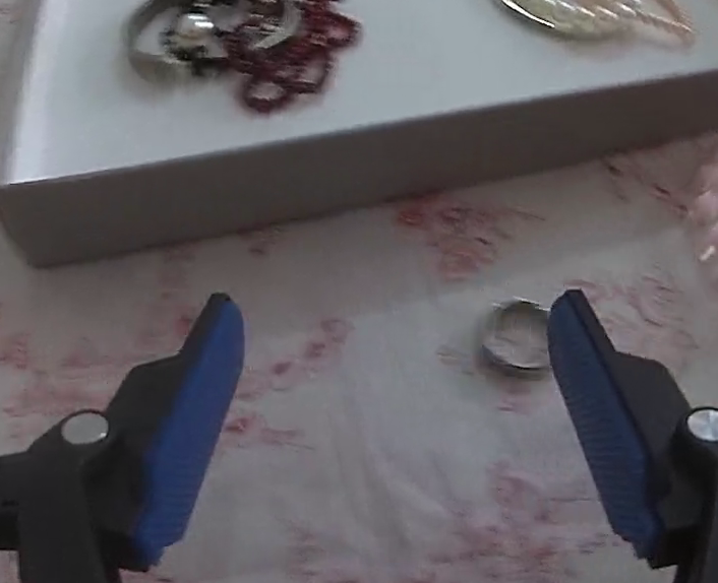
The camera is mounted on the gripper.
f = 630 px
### From the camera, how far is the grey tray at <441, 159>?
17 cm

### Order the spot at <711, 417> and the spot at <462, 496> by distance to the camera: which is closest?
The spot at <711, 417>

### Nearer to camera: the spot at <504, 84>, or the spot at <101, 222>?
The spot at <101, 222>

### Depth to the spot at <430, 467>, please.
14 cm

